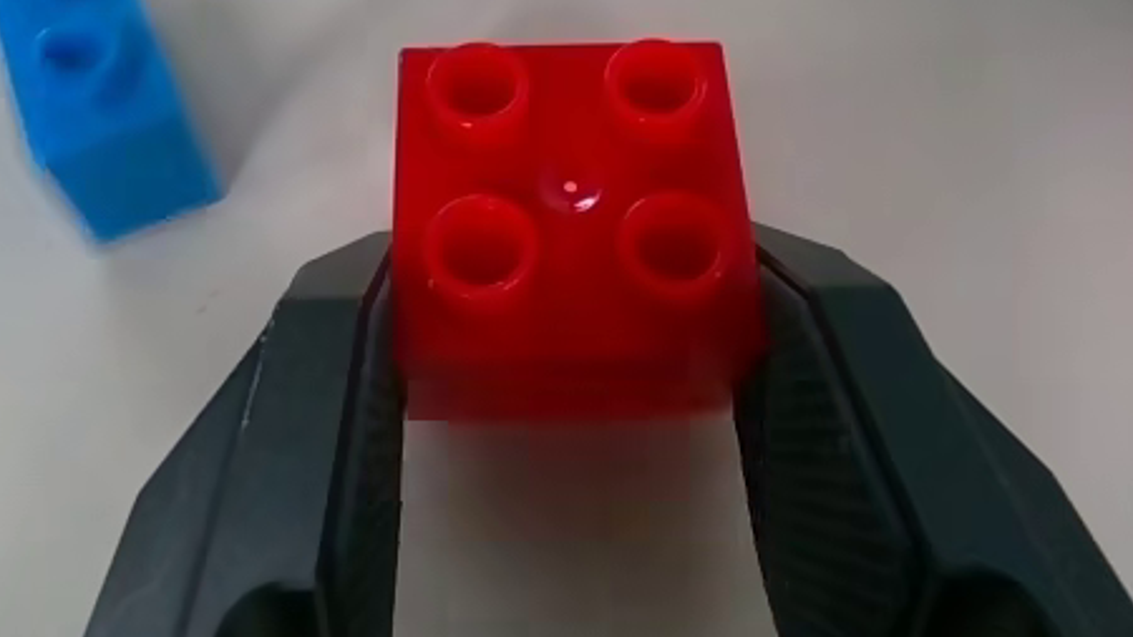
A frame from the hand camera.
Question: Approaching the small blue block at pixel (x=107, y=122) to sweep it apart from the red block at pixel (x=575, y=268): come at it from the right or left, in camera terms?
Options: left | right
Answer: right

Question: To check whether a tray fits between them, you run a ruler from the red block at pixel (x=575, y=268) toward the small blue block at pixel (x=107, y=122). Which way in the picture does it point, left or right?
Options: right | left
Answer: left

